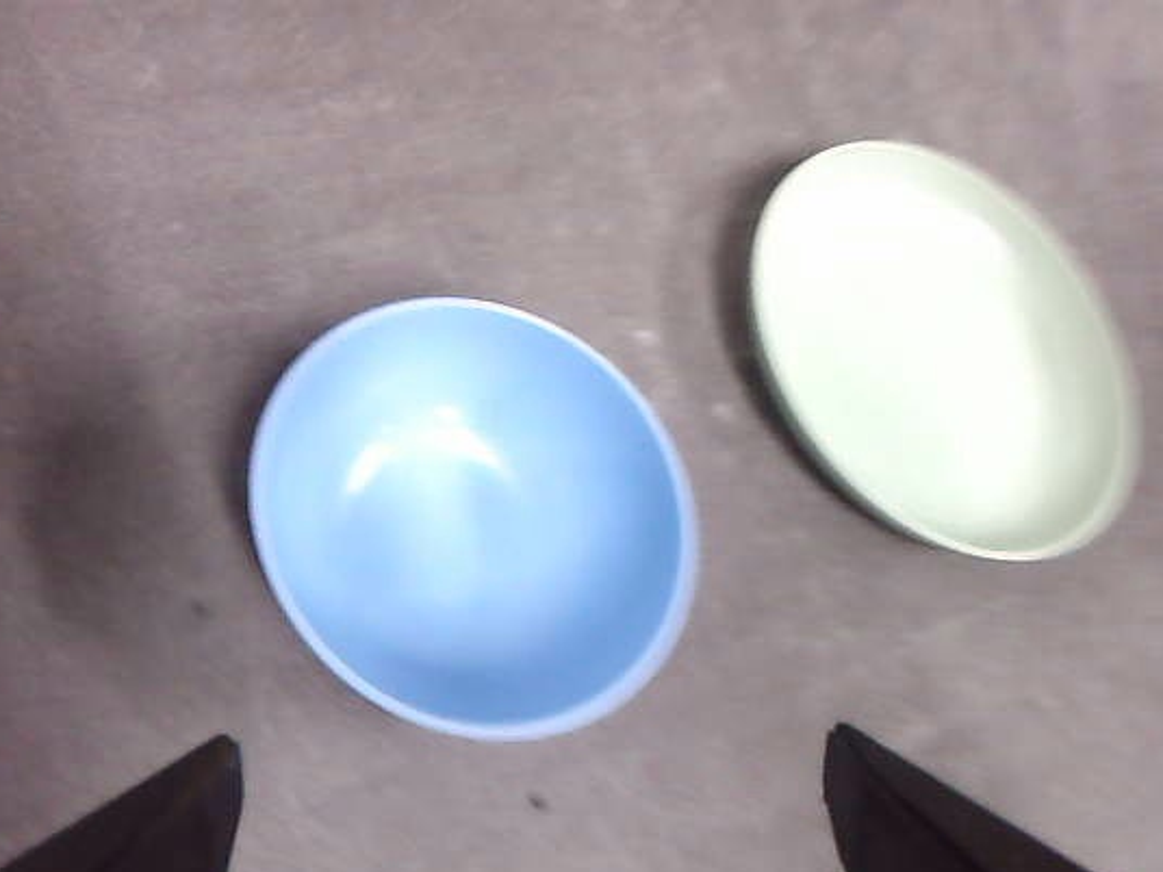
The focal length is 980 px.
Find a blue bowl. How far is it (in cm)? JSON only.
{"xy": [474, 504], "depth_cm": 34.0}
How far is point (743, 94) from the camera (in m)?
0.467
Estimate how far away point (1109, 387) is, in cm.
46.2
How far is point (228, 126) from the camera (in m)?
0.361
